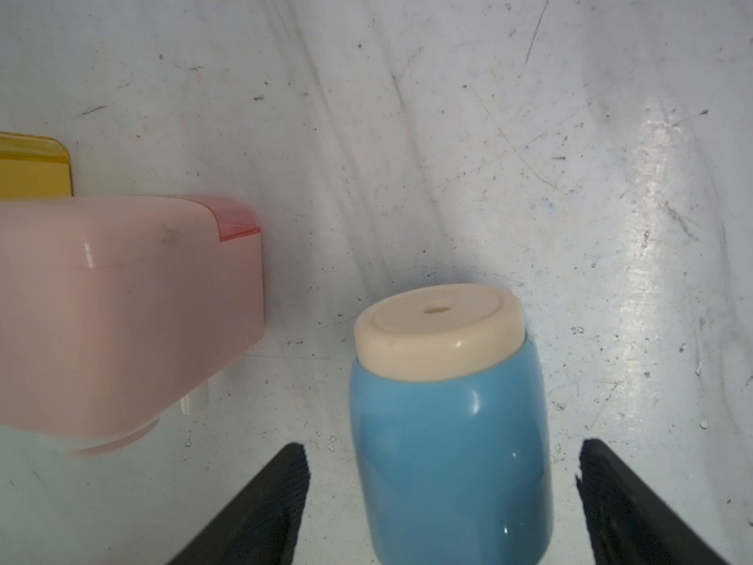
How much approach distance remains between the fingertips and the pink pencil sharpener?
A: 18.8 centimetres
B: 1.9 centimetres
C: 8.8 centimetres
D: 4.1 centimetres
B: 1.9 centimetres
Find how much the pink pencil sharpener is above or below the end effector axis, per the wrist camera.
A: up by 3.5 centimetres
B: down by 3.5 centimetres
A: up by 3.5 centimetres
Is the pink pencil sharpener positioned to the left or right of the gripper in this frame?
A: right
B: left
B: left
